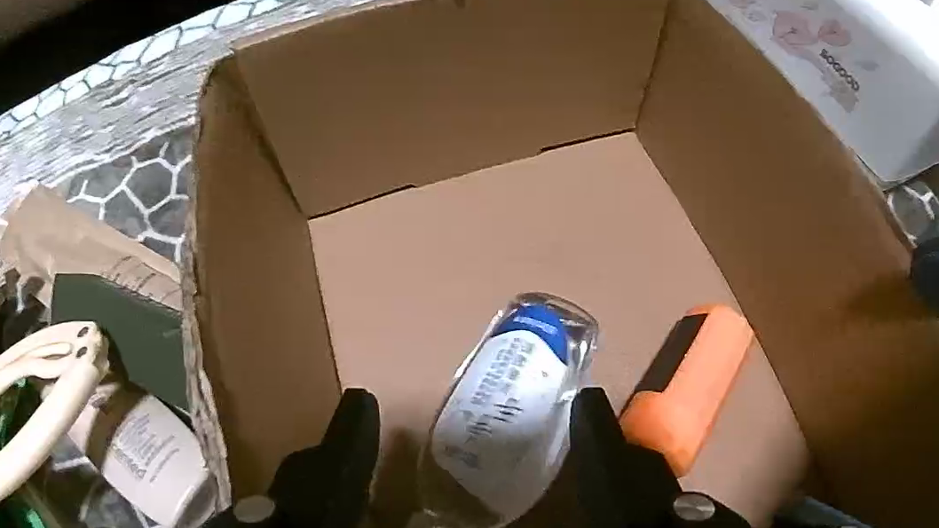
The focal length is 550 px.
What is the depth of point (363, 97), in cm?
18.3
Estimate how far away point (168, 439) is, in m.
0.160
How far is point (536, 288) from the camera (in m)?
0.207
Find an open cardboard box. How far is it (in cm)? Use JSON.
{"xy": [441, 114], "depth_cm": 20.1}
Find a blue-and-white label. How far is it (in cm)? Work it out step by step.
Pixel: (513, 407)
Endpoints: (469, 492), (561, 323)
Apparent size = sqrt((561 - 469)**2 + (492 - 323)**2) = 192 px
Real size ~ 5.8 cm
Distance from the camera = focal length * real size / apparent size = 550 * 5.8 / 192 = 16.6 cm
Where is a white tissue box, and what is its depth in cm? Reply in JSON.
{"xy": [842, 53], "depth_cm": 19.8}
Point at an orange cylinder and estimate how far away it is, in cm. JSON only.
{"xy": [692, 390], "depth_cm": 15.5}
